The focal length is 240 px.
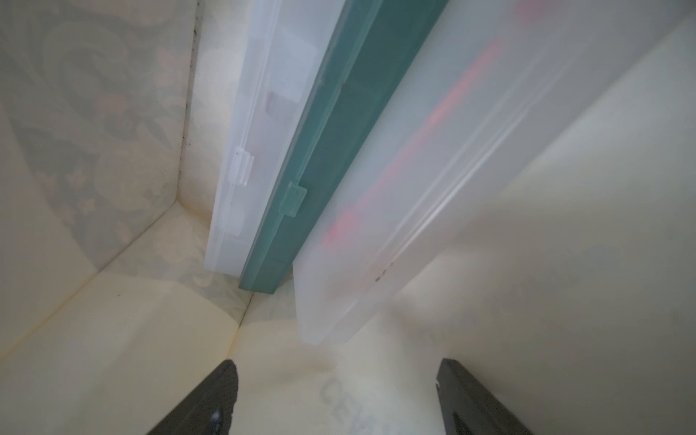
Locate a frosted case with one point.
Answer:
(434, 189)

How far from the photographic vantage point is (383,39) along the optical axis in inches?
2.90

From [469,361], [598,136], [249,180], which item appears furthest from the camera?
[249,180]

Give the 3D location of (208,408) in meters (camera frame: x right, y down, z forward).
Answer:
(-0.039, 0.051, 0.073)

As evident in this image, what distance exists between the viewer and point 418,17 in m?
0.071

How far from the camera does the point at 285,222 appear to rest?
0.121 metres

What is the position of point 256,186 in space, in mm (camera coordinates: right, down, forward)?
(-41, -18, 121)

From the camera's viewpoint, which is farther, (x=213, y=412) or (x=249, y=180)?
(x=249, y=180)

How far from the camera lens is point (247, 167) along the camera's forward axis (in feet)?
0.374

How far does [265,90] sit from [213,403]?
10.1 cm

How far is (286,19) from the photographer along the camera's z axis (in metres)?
0.079

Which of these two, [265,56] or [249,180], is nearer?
[265,56]

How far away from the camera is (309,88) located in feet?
0.298

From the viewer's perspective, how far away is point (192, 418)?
66 mm

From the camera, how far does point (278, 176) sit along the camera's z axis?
0.383 feet

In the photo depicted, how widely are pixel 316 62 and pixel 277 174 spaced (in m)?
0.049

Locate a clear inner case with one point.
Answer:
(263, 113)

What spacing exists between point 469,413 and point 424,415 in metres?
0.031

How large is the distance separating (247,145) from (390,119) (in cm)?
6.2
